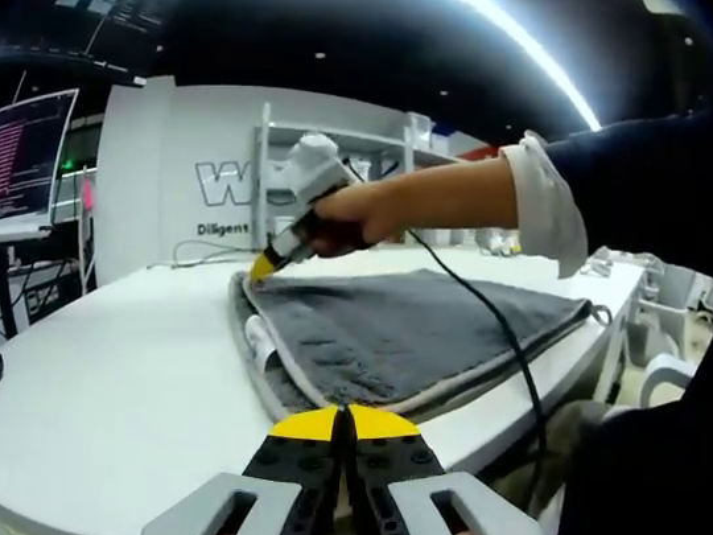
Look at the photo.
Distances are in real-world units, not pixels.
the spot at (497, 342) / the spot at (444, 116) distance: 4.22 meters
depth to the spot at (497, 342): 0.18 meters
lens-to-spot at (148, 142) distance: 1.92 meters
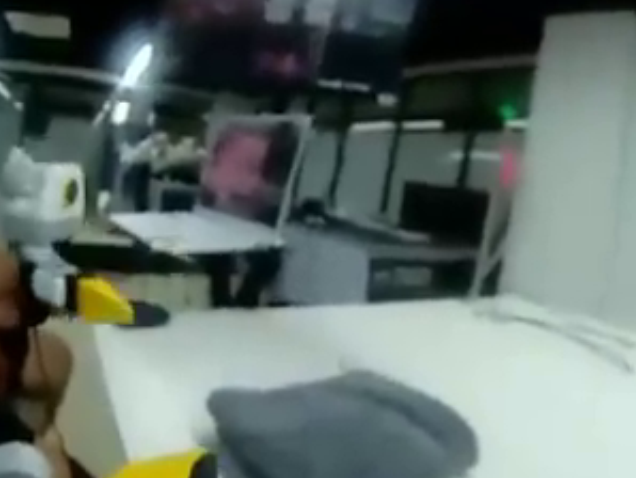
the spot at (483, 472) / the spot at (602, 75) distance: 2.91 meters
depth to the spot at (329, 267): 2.70 meters
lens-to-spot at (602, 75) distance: 2.38 meters
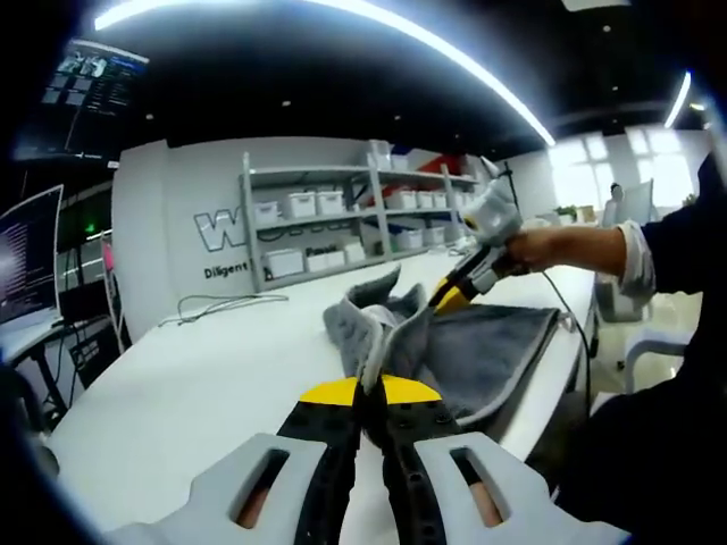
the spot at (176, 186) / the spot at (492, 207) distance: 3.05 meters
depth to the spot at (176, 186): 2.00 meters
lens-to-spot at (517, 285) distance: 0.45 meters
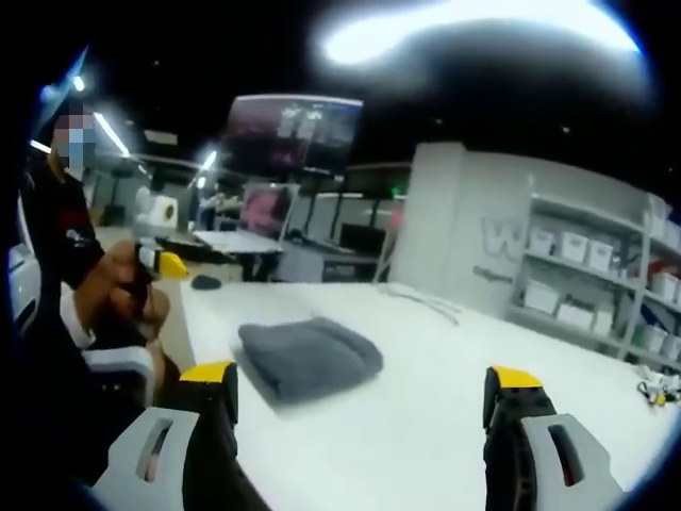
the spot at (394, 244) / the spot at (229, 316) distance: 2.77 meters
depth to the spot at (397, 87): 1.96 meters
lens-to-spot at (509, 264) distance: 2.27 meters
